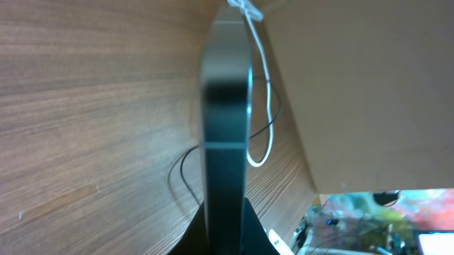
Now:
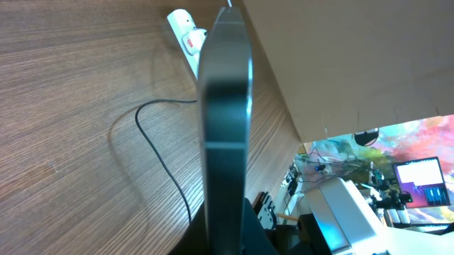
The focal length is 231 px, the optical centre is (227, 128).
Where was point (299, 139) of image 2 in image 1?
[315, 189]
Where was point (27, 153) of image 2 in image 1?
[79, 172]
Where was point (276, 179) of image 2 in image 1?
[288, 229]
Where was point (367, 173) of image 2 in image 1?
[384, 236]
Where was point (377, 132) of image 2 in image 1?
[397, 194]
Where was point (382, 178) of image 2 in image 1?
[402, 245]
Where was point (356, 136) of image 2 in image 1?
[375, 195]
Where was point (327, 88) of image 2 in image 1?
[347, 144]
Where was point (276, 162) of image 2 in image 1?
[290, 211]
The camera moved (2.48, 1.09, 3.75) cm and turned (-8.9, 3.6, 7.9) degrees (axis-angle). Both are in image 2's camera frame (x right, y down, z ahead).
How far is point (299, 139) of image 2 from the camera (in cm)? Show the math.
In image 1: (315, 189)
Lens distortion: small
With the camera's turn undone = (315, 189) rotated by (8.9, -3.6, -7.9) degrees = (302, 140)
Parallax in x = 302 − 299 = 3 px, too small to triangulate
Depth by eye ≈ 96.1 cm
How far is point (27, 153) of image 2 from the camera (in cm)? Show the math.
In image 1: (79, 172)
Lens distortion: small
With the camera's turn undone = (79, 172) rotated by (8.9, -3.6, -7.9) degrees = (67, 158)
Parallax in x = 67 − 27 = 40 px
Pixels from centre = 67 − 227 = -160 px
Depth = (focal length × move right − pixels from centre × move ahead) ÷ parallax = (231 × 2.48 − (-160) × 3.75) ÷ 40 = (572.88 − (-600)) ÷ 40 = 1172.88 ÷ 40 = 29.3 cm
